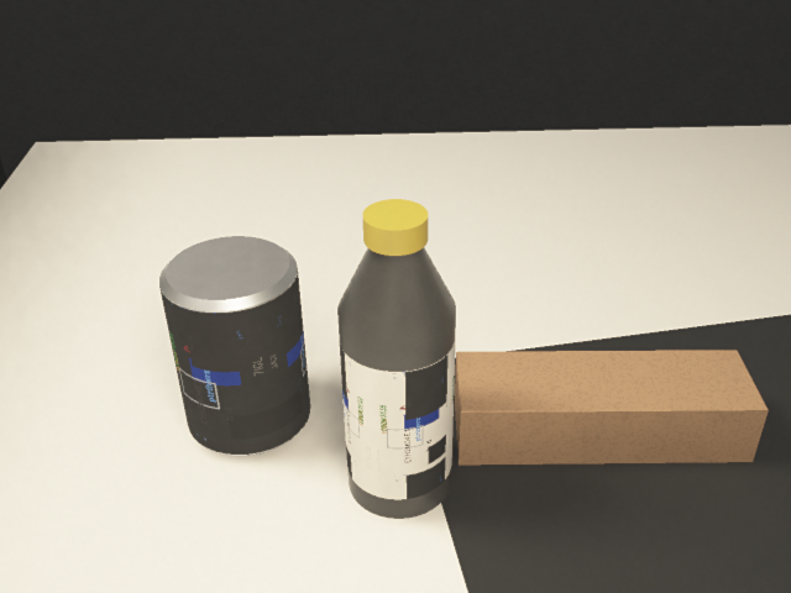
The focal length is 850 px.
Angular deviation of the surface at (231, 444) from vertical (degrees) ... 0
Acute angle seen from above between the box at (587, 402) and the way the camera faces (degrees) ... 89
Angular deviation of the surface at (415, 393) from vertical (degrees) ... 0
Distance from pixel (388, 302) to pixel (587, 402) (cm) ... 14.8
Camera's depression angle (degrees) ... 34
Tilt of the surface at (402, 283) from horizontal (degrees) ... 65
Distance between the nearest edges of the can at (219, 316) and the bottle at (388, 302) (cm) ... 4.1
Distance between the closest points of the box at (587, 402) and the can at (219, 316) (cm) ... 8.9
